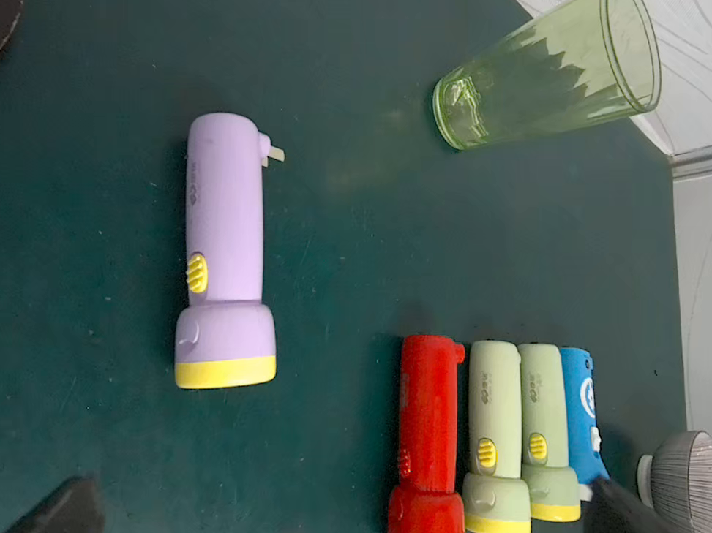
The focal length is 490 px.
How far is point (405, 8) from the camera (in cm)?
38.9
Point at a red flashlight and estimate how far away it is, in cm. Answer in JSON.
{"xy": [426, 507], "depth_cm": 28.3}
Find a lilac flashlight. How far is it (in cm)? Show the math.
Location: (227, 322)
Endpoints: (224, 386), (233, 114)
Apparent size = √((233 - 224)² + (386 - 114)²) = 272 px
Actual size ≈ 11.9 cm
Depth = focal length · actual size / apparent size = 490 · 11.9 / 272 = 21.4 cm
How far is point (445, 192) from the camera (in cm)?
39.0
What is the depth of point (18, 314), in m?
0.20
